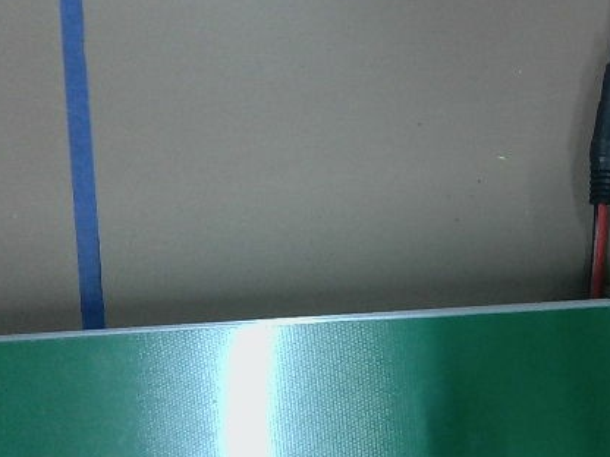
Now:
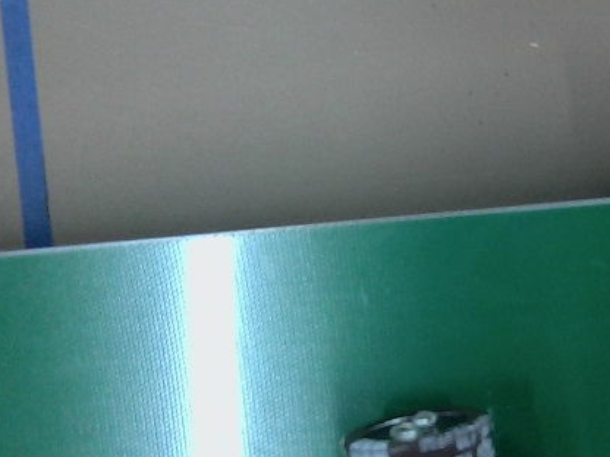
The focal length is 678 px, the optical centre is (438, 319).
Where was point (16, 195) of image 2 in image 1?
[75, 271]
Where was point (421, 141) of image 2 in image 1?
[407, 234]
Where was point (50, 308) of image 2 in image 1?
[102, 376]
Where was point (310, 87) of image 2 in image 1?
[317, 188]
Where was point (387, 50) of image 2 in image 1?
[381, 160]
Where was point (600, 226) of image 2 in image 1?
[530, 325]
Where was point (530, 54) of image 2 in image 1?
[498, 166]
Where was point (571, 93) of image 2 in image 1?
[531, 198]
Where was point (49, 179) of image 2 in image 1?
[101, 258]
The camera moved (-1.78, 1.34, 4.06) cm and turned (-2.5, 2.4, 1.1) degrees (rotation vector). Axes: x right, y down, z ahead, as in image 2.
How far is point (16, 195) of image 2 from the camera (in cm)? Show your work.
Match in image 1: (75, 271)
Lens distortion: small
With the camera's turn undone = (75, 271) rotated by (2.5, -2.4, -1.1) degrees = (35, 247)
Parallax in y = 247 - 195 = 52 px
Pixels from centre = 247 - 319 = -72 px
Depth = (focal length * move down - pixels from centre * move ahead) / parallax = (678 * 1.34 - (-72) * 4.06) / 52 = (908.52 - (-292.32)) / 52 = 1200.84 / 52 = 23.1 cm
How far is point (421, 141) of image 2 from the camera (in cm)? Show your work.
Match in image 1: (407, 234)
Lens distortion: small
With the camera's turn undone = (407, 234) rotated by (2.5, -2.4, -1.1) degrees = (376, 204)
Parallax in y = 204 - 141 = 63 px
Pixels from centre = 204 - 319 = -115 px
Depth = (focal length * move down - pixels from centre * move ahead) / parallax = (678 * 1.34 - (-115) * 4.06) / 63 = (908.52 - (-466.9)) / 63 = 1375.42 / 63 = 21.8 cm
